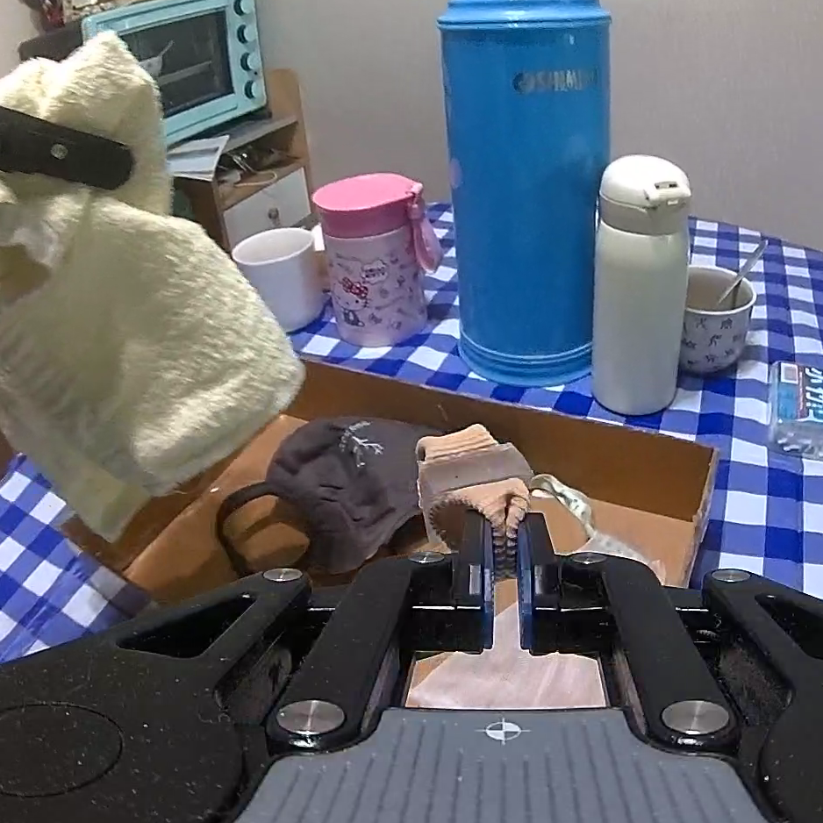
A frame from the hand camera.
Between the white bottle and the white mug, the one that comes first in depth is the white bottle.
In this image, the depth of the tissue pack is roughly 44.4 cm.
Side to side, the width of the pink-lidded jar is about 10.0 cm.
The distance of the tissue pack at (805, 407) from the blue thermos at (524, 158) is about 27.0 cm.
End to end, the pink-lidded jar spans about 15.6 cm.
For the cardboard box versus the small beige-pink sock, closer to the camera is the small beige-pink sock.
